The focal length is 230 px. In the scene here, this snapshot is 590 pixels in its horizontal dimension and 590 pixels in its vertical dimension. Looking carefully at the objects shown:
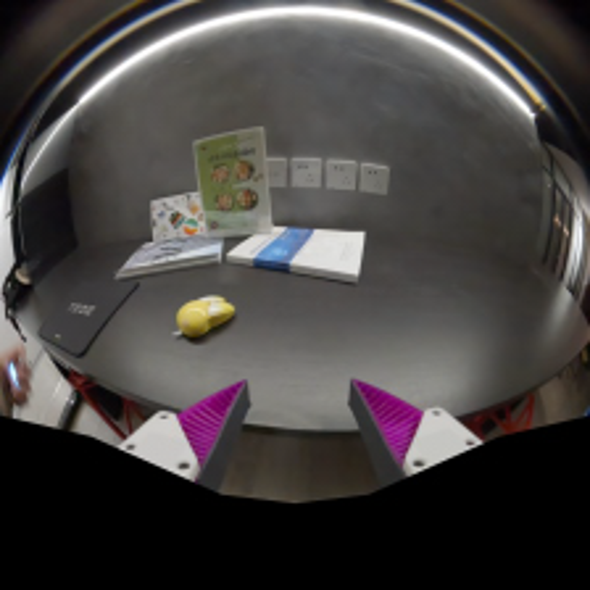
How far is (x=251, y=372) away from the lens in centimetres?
27.0

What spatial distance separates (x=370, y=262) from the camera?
1.780 ft

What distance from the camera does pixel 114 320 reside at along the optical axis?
13.29 inches

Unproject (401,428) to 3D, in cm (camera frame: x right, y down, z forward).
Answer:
(5.1, 6.5, 8.9)

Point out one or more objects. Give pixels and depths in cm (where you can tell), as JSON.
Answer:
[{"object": "dark mouse mat", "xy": [72, 317]}, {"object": "dark grey table", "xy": [343, 330], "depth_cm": 33.9}, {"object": "yellow mouse", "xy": [204, 317], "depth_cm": 31.6}]

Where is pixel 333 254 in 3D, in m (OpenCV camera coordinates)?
(0.085, -0.091, 0.512)

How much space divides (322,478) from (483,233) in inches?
51.77

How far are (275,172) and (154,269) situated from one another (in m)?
0.434

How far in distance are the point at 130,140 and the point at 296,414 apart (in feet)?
3.282

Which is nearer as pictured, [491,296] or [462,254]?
[491,296]

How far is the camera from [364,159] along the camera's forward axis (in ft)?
1.866

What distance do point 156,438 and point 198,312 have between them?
0.259 metres

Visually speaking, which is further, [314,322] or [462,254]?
[462,254]

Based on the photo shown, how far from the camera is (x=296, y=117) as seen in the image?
51.6 cm

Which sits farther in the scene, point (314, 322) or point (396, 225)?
point (396, 225)

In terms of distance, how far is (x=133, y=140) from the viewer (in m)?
0.535

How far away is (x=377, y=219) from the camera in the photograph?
0.662 metres

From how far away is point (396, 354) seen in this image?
0.964 ft
